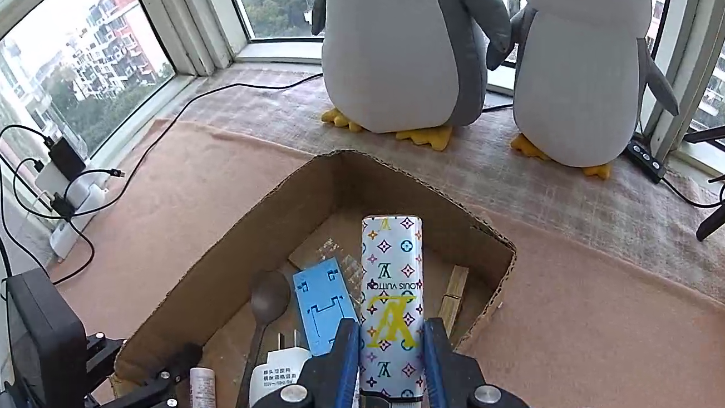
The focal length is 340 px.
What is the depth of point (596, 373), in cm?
20.1
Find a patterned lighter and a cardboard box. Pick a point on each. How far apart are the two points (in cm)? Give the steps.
Patterned lighter: pixel (393, 379), depth ≈ 11.3 cm
Cardboard box: pixel (325, 198), depth ≈ 28.5 cm
Offset across the image ≈ 10.0 cm
Depth offset = 28.5 - 11.3 = 17.2 cm
Total distance = √(offset across the image² + depth offset²) = √(10.0² + 17.2²) = 19.9 cm
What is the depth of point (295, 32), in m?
0.488
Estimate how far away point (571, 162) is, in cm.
29.1
